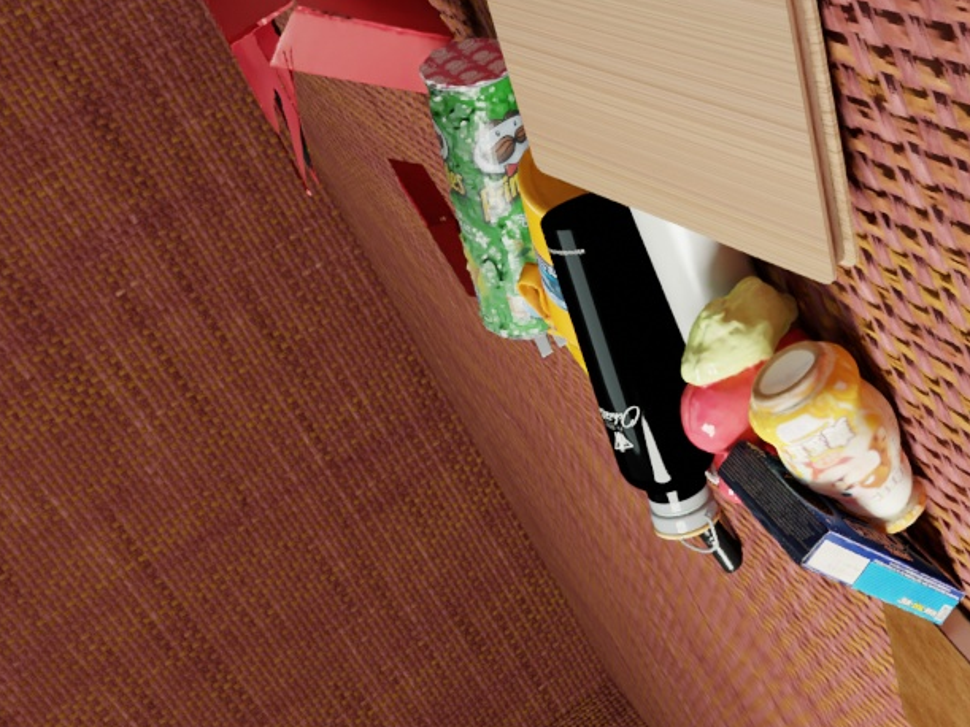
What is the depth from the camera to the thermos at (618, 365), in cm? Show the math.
Edge pixels: (581, 194), (692, 538)
Physical size across the view ≈ 21.4 cm
Size in the image = √((692 - 581)² + (538 - 194)²) = 361 px
Focal length ≈ 1460 px
Distance from the camera = focal length · physical size / size in the image = 1460 · 21.4 / 361 = 86.5 cm
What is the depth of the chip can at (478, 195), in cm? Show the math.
Edge pixels: (476, 38), (544, 352)
Physical size across the view ≈ 23.4 cm
Size in the image = √((544 - 476)² + (352 - 38)²) = 321 px
Distance from the camera = focal length · physical size / size in the image = 1460 · 23.4 / 321 = 106.4 cm
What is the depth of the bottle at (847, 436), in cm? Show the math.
Edge pixels: (771, 356), (909, 526)
Physical size across the view ≈ 11.3 cm
Size in the image = √((909 - 771)² + (526 - 356)²) = 219 px
Distance from the camera = focal length · physical size / size in the image = 1460 · 11.3 / 219 = 75.3 cm
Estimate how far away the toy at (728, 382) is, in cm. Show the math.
Edge pixels: (791, 298), (712, 471)
Physical size across the view ≈ 10.4 cm
Size in the image = √((791 - 712)² + (471 - 298)²) = 190 px
Distance from the camera = focal length · physical size / size in the image = 1460 · 10.4 / 190 = 79.9 cm
